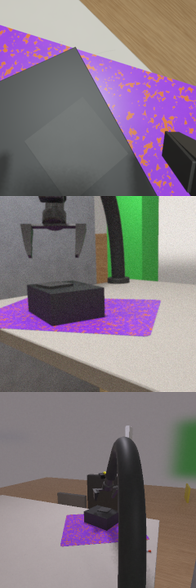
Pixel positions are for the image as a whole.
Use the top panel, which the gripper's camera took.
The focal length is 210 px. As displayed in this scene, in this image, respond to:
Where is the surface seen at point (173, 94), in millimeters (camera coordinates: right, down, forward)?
(95, -5, 270)

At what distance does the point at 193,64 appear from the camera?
112.5 centimetres

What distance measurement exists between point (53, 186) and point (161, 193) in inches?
5.34

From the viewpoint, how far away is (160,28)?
114.8 cm

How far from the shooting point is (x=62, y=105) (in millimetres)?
184

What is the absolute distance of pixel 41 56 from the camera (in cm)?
25.9

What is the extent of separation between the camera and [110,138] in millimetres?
177

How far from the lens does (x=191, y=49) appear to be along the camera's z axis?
3.751 ft

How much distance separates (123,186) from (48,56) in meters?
0.174

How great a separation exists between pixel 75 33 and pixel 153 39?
945mm

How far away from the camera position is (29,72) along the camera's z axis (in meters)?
0.186

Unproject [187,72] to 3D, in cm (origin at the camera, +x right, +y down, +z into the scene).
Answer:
(46.5, -13.4, 111.2)

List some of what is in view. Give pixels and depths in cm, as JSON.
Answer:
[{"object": "box", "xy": [19, 166], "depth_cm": 16.9}]

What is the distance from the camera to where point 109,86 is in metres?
0.262
